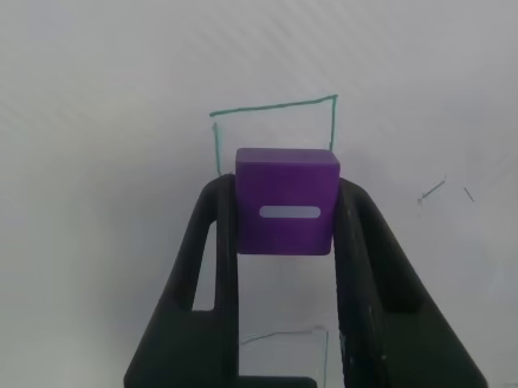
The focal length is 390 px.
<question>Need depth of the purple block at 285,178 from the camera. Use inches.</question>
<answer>4.2</answer>
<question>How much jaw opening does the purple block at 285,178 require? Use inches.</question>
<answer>1.1</answer>
